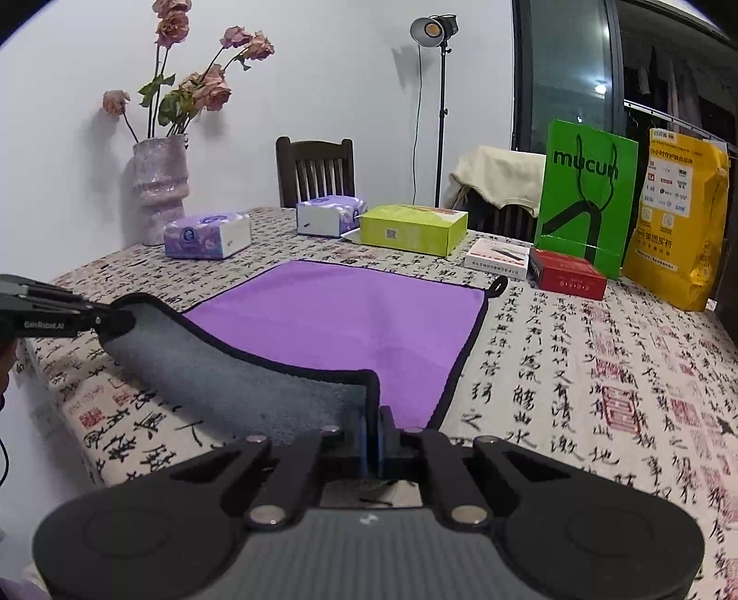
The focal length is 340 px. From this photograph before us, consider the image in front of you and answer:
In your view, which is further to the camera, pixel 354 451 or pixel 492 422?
pixel 492 422

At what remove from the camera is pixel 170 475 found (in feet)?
0.20

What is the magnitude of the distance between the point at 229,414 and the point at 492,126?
204.2cm

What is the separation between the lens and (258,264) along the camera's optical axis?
0.49 m

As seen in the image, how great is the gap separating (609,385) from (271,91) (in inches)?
45.84

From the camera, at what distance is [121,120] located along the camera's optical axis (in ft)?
1.66

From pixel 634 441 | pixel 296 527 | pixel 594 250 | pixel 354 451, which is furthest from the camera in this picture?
pixel 594 250

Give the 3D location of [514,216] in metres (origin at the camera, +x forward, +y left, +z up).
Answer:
(1.302, -0.608, 0.490)

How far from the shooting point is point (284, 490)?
0.06 metres

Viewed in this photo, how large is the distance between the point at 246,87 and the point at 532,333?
1.02 meters

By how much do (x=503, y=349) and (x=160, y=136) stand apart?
2.573 ft

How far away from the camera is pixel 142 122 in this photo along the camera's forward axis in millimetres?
555

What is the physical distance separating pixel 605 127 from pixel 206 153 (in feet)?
6.75

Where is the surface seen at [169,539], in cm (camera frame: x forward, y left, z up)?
(4.2, 3.3, -3.5)

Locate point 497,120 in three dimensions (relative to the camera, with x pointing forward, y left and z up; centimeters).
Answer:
(159.2, -72.4, 121.2)

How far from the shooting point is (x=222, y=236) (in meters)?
0.49

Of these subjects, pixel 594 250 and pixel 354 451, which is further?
pixel 594 250

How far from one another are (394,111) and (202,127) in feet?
3.87

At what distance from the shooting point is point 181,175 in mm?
603

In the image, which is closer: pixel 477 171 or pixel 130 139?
pixel 130 139

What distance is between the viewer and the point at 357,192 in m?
1.46

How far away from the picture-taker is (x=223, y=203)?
0.88 meters

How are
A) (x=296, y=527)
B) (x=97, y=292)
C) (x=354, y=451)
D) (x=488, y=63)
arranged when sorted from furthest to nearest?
1. (x=488, y=63)
2. (x=97, y=292)
3. (x=354, y=451)
4. (x=296, y=527)
